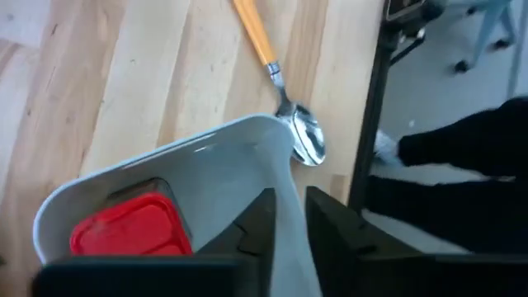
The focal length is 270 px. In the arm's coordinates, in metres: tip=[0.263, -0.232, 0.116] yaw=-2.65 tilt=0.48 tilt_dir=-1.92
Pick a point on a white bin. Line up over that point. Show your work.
White bin: pixel (220, 165)
Going straight down, the gripper lands at: (224, 169)
Error right in the picture ≈ -0.003 m
Error up in the picture ≈ 0.004 m
Picture right, in the arm's axes = (cos(yaw), sin(yaw)) = (cos(-2.65), sin(-2.65)) = (-0.882, -0.472)
Picture up, in the arm's axes = (-sin(yaw), cos(yaw)) = (0.472, -0.882)
Move = error right × picture right + error up × picture up = -0.003 × (-0.882, -0.472) + 0.004 × (0.472, -0.882) = (0.005, -0.002) m
Target = tip + move = (0.263, -0.232) + (0.005, -0.002) = (0.268, -0.234) m
Distance to move = √(0.005² + (-0.002)²) = 0.005 m
Lined up before the move (within 0.02 m)? 0.005 < 0.02, so yes
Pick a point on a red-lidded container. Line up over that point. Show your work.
Red-lidded container: pixel (136, 228)
Going straight down, the gripper lands at: (224, 169)
Error right in the picture ≈ -0.062 m
Error up in the picture ≈ -0.018 m
Picture right, in the arm's axes = (cos(yaw), sin(yaw)) = (cos(-2.65), sin(-2.65)) = (-0.882, -0.472)
Picture up, in the arm's axes = (-sin(yaw), cos(yaw)) = (0.472, -0.882)
Move = error right × picture right + error up × picture up = -0.062 × (-0.882, -0.472) + (-0.018) × (0.472, -0.882) = (0.046, 0.045) m
Target = tip + move = (0.263, -0.232) + (0.046, 0.045) = (0.309, -0.187) m
Distance to move = √(0.046² + 0.045²) = 0.064 m
Lined up before the move (within 0.02 m)? 0.064 ≥ 0.02, so no
